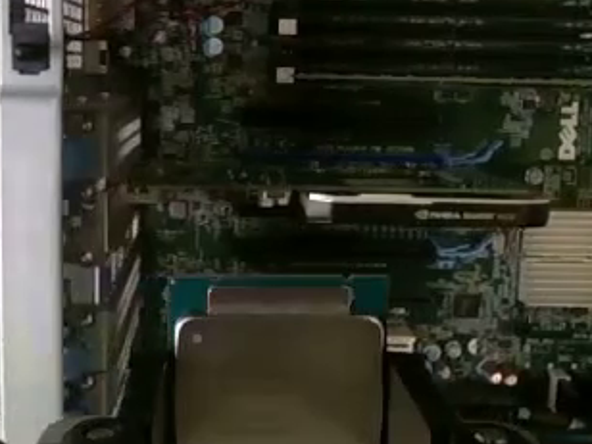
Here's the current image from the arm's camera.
| the surface at <393, 237> range from camera | 0.358 meters. |
| the surface at <404, 277> distance to camera | 0.363 meters. |
| the surface at <575, 127> distance from lens | 0.359 meters. |
